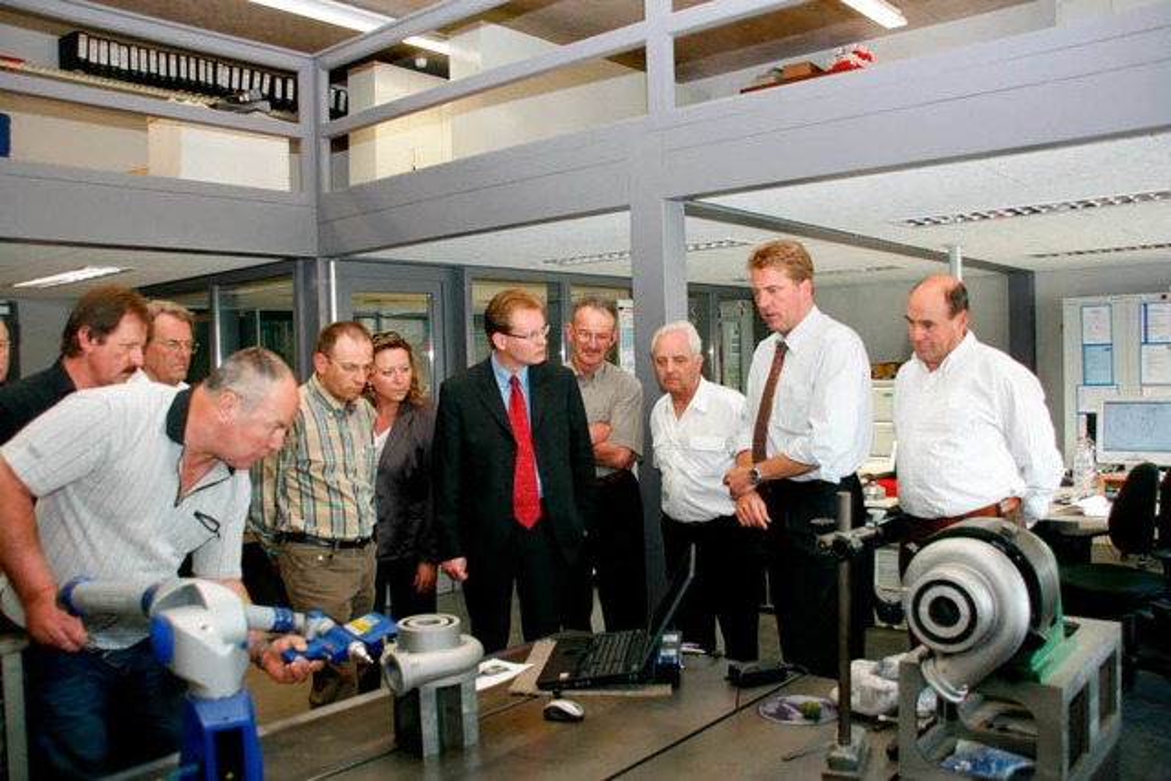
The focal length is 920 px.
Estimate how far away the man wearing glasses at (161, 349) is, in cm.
346.5
